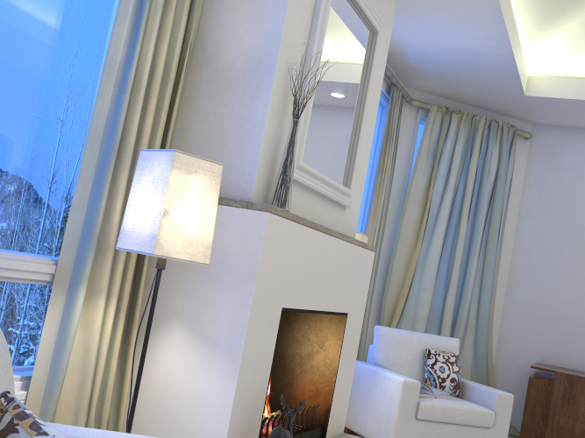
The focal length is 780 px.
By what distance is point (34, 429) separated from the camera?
124cm

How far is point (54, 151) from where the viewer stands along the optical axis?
8.05 feet

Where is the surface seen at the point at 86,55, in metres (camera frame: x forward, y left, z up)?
(2.53, 0.68, 0.54)

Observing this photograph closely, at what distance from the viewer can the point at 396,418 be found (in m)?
4.41

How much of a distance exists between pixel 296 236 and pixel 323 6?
3.01 feet

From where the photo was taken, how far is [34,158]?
2371 mm

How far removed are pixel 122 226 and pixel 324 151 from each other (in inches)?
48.9

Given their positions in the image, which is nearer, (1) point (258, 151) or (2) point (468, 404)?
(1) point (258, 151)

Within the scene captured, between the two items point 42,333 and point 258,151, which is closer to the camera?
point 42,333

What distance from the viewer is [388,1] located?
3975 mm

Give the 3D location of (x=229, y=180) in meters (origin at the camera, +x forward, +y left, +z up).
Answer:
(2.82, 0.23, 0.14)

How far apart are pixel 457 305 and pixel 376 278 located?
0.70 meters

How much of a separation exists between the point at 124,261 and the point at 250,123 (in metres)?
0.68

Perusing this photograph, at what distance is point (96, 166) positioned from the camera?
2.48 metres

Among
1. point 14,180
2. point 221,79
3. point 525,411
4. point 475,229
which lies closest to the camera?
point 14,180

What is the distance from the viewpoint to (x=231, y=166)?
2.82 metres

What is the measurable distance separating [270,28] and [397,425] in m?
2.52

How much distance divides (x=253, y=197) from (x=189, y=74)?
55cm

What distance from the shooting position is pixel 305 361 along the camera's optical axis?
377cm

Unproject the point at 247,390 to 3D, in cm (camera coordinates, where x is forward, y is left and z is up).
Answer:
(273, 16, -60)

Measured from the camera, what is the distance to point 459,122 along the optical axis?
19.9 ft

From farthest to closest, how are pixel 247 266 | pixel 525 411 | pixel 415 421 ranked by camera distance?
pixel 525 411 > pixel 415 421 > pixel 247 266

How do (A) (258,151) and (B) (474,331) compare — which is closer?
(A) (258,151)
